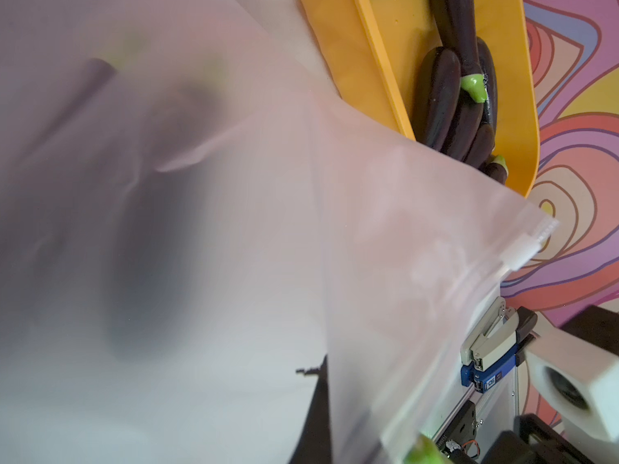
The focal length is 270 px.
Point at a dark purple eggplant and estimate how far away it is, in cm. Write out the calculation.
Pixel: (435, 83)
Edge pixels: (415, 95), (457, 102)
Size in the image = √((457 - 415)² + (102 - 95)²) = 43 px
True size ≈ 4.5 cm
Depth = focal length · true size / size in the image = 270 · 4.5 / 43 = 28.3 cm
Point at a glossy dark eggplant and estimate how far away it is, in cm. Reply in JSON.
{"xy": [468, 114], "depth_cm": 30.8}
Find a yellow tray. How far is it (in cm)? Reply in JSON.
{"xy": [376, 34], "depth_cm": 17.5}
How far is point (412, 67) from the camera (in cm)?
29.9
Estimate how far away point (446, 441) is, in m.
0.401
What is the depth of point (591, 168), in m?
0.425
